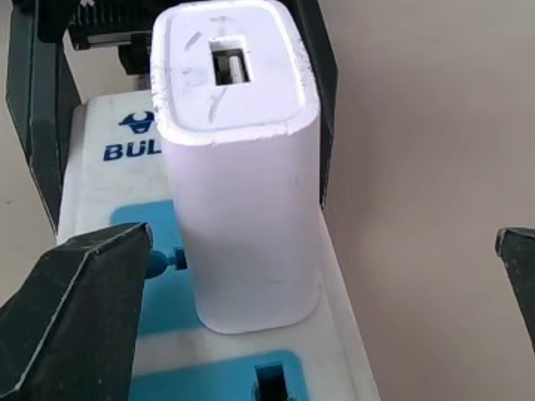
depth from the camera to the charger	8.9 cm
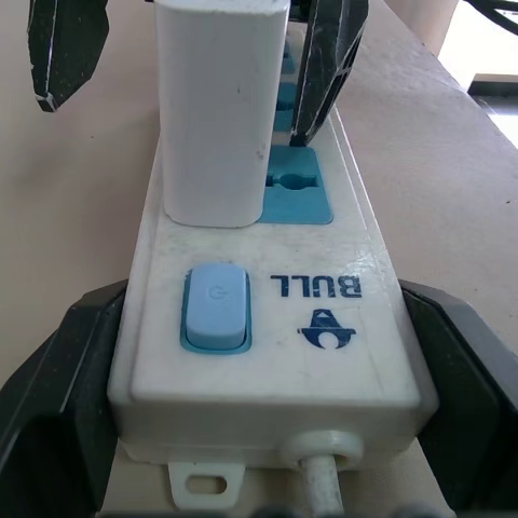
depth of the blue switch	7.8 cm
